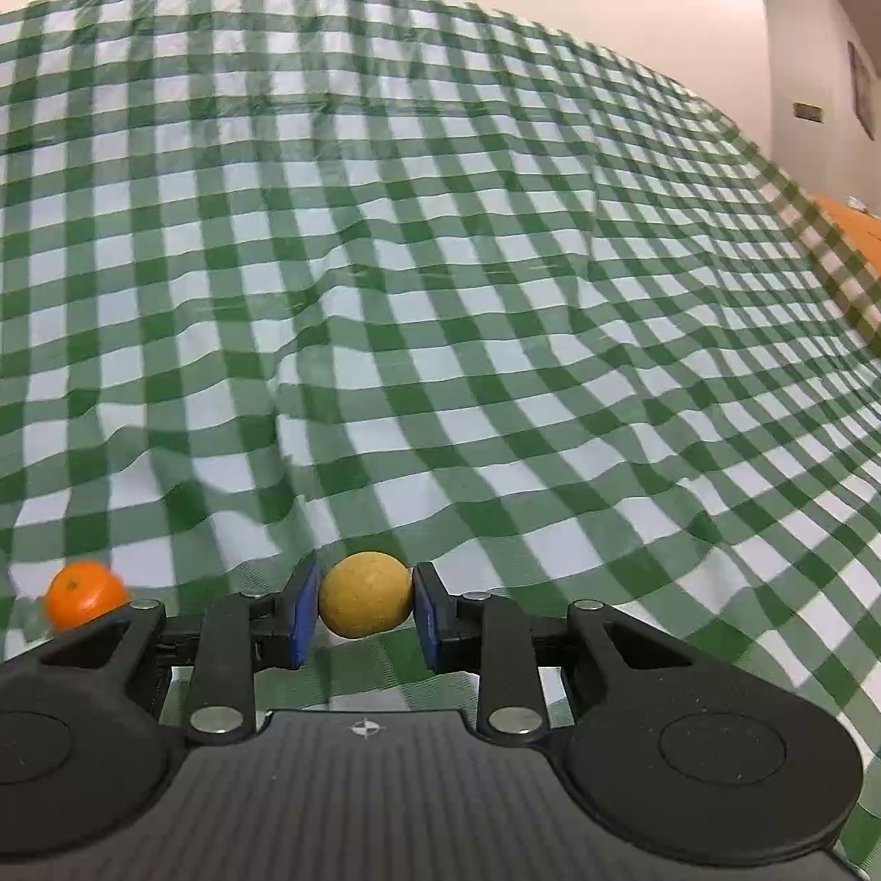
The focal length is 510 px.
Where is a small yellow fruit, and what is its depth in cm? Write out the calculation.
Location: (366, 594)
Edge pixels: (356, 553), (373, 633)
Span in pixels = sqrt((373 - 356)**2 + (633 - 553)**2) = 82 px
Real span ~ 2.2 cm
Depth = focal length * real span / span in pixels = 510 * 2.2 / 82 = 13.7 cm
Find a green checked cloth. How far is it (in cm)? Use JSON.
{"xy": [194, 298], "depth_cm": 36.1}
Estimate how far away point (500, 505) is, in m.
0.26
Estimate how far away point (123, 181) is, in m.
0.36
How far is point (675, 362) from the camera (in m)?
0.37
